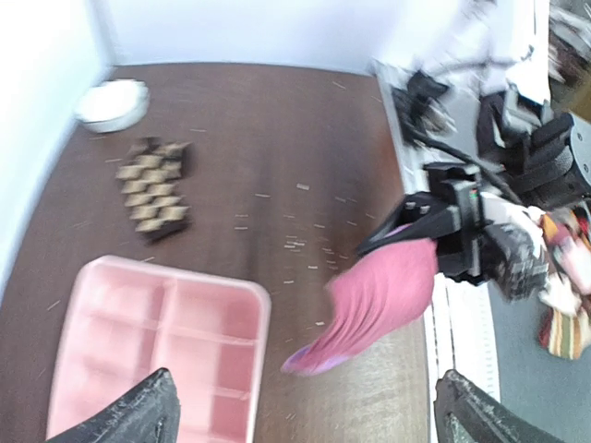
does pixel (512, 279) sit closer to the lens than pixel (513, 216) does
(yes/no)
yes
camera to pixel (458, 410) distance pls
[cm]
7.7cm
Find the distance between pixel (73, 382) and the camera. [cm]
28.0cm
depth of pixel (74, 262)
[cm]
40.5cm
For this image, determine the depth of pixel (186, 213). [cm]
46.7cm
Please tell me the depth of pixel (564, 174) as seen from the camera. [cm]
16.9cm
